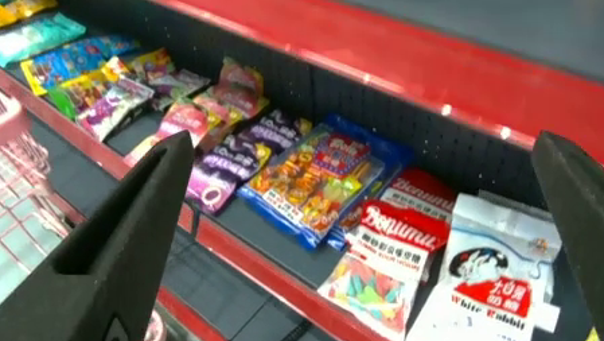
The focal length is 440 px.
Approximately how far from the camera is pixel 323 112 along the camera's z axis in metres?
0.845

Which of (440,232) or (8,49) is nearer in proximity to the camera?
(440,232)

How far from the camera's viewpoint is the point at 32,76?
0.965 m

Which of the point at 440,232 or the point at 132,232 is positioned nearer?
the point at 132,232

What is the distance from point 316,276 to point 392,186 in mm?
193

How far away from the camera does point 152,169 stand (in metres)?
0.111

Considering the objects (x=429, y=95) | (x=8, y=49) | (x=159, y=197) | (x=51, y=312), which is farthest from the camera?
(x=8, y=49)

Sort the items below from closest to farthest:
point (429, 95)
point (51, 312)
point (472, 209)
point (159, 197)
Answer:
point (51, 312), point (159, 197), point (429, 95), point (472, 209)

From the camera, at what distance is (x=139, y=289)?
0.311 ft

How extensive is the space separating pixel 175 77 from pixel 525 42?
87.0 cm

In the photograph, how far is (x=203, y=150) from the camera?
80.4 centimetres

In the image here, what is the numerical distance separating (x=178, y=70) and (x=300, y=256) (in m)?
0.587

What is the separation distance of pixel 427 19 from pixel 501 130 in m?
0.078

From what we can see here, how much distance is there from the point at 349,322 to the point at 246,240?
0.638ft

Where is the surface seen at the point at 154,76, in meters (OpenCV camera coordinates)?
(-0.322, -0.207, 0.997)

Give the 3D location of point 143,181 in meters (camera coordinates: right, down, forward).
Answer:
(-0.037, 0.003, 0.106)

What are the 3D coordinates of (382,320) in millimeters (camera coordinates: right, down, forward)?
(103, 188, 557)

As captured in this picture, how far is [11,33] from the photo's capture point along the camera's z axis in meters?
1.119

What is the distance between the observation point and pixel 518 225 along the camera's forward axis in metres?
0.584

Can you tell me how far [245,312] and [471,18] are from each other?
907mm

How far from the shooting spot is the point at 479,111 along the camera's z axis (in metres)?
0.241

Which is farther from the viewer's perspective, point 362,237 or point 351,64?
point 362,237

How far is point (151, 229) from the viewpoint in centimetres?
10.1
